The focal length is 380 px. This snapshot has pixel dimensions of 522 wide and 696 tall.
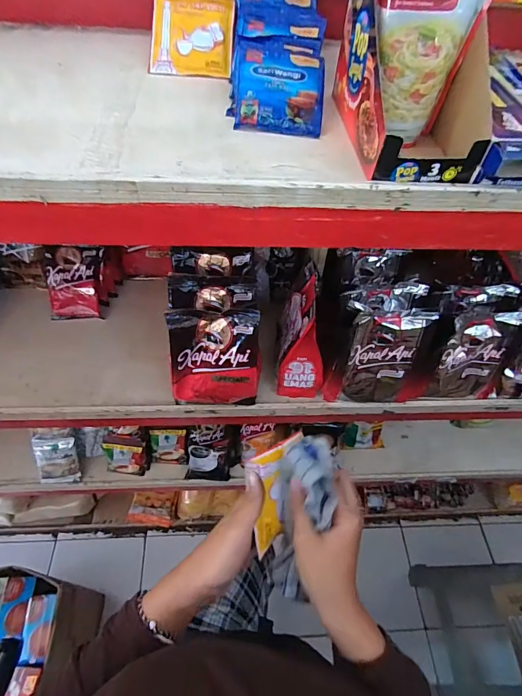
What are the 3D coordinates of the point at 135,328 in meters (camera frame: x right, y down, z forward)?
(-0.243, -0.038, 0.740)

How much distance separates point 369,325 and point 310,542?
31.0 cm

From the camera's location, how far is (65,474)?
0.91m

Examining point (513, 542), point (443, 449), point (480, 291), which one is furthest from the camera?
point (513, 542)

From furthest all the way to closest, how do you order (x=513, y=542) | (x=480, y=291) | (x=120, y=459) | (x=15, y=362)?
(x=513, y=542), (x=120, y=459), (x=15, y=362), (x=480, y=291)

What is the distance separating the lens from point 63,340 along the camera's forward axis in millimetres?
716

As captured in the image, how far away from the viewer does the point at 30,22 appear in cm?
52.3

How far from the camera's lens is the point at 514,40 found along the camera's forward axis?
1.830 feet

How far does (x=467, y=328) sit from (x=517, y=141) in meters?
0.31

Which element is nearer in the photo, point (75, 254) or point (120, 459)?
point (75, 254)

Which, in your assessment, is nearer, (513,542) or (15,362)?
(15,362)

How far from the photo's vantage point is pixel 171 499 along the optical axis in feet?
4.11

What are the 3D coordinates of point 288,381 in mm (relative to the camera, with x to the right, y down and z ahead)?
(44, 53, 619)

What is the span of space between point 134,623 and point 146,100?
0.50 metres

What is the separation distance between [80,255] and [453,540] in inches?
58.86

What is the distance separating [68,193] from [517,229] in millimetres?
409

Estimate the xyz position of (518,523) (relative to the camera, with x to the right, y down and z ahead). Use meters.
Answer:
(0.947, 0.646, 1.408)

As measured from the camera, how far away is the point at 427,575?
4.048 ft

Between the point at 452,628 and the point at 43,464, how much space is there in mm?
1197

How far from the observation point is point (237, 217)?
1.118 feet

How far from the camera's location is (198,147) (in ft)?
1.18

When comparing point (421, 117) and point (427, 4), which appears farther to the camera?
point (421, 117)

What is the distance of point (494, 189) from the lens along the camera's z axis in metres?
0.33
